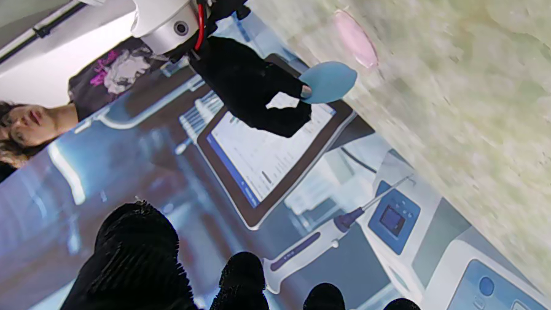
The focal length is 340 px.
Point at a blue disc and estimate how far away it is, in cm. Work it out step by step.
Position in the image: (329, 78)
Endpoints: (308, 86), (356, 76)
Span in the image = √((356 − 308)² + (86 − 76)²) = 49 px
True span ≈ 6.0 cm
Depth = focal length × true span ÷ span in the image = 340 × 6.0 ÷ 49 = 41.6 cm
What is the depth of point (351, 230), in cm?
66.9
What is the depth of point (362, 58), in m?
0.461
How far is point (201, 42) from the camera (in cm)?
33.9
